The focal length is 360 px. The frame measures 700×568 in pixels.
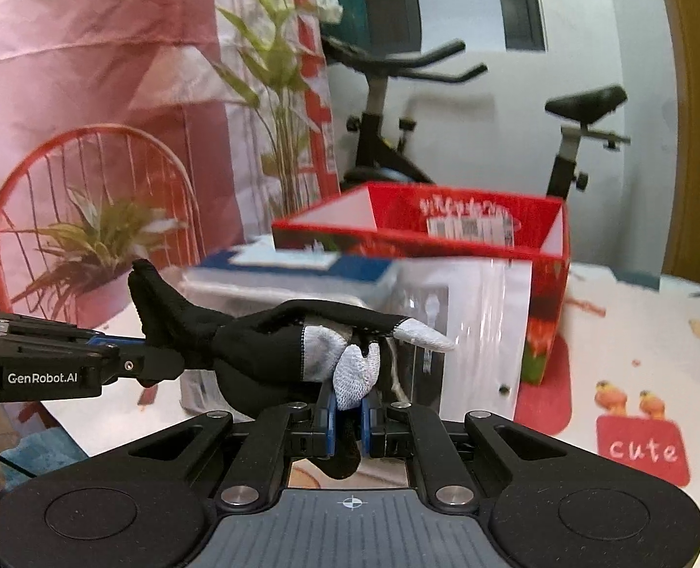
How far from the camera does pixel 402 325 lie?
0.148m

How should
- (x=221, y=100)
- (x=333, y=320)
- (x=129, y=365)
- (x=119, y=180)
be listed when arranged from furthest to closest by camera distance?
(x=221, y=100) → (x=119, y=180) → (x=129, y=365) → (x=333, y=320)

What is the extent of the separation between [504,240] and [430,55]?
50.1 centimetres

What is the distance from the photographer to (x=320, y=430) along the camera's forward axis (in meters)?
0.088

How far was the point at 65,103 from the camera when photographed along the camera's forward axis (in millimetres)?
363

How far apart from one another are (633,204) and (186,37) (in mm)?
1239

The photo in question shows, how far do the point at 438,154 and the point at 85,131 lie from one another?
113.1 cm

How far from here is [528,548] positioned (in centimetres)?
3.8

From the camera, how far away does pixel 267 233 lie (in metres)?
0.840

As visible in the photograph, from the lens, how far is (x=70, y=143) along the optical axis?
39.1 cm

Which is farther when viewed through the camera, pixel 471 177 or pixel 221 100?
pixel 471 177

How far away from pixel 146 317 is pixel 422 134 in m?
1.259

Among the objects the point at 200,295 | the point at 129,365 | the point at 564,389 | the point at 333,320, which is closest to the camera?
the point at 333,320

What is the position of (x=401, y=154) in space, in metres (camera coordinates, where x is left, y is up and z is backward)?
(-0.155, 0.391, -1.049)

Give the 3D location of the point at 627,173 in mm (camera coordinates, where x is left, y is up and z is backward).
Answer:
(-904, 374, -897)

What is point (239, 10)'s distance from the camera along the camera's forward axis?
610 millimetres

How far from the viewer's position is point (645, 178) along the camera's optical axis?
2.395ft

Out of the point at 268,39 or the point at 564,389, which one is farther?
the point at 268,39

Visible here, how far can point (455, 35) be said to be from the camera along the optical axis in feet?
3.701

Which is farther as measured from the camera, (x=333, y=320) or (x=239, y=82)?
(x=239, y=82)

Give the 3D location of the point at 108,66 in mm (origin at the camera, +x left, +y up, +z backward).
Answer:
(380, 353, -409)

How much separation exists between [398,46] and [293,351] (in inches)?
59.72

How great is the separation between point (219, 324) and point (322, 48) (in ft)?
3.282
